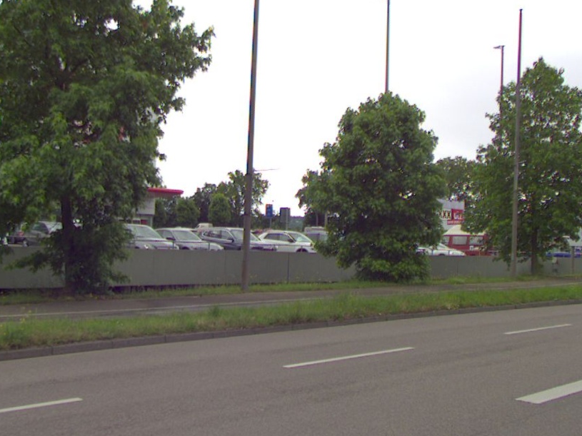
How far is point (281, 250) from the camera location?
30.2 meters

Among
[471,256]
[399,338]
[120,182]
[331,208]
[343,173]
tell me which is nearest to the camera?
[399,338]

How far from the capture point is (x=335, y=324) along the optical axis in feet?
46.5

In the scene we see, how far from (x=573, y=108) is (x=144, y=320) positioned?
92.8 ft

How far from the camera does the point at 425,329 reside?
535 inches

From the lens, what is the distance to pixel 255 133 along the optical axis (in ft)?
65.0

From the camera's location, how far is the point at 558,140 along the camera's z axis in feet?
108

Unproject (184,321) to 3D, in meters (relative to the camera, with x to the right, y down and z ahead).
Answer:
(-1.82, 1.70, 11.93)

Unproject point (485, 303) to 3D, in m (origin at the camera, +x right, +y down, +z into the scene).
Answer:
(4.87, 2.11, 18.78)

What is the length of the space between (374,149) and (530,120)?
14.2 m

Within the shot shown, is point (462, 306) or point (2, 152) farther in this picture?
point (462, 306)

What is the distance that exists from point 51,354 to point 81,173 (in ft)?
15.5

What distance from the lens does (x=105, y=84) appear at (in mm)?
14438

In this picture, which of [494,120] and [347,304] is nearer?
[347,304]

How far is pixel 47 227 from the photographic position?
54.7 ft

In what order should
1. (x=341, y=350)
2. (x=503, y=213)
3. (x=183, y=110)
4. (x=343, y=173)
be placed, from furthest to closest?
(x=503, y=213) → (x=343, y=173) → (x=183, y=110) → (x=341, y=350)

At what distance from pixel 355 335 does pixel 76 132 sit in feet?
24.3

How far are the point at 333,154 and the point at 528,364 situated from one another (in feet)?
55.6

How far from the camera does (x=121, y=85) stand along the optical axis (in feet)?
48.1

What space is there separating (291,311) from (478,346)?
362 centimetres

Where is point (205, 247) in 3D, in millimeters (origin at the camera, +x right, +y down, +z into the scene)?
(-3475, 1137, 28382)

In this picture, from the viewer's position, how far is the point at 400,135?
984 inches

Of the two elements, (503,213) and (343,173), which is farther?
(503,213)
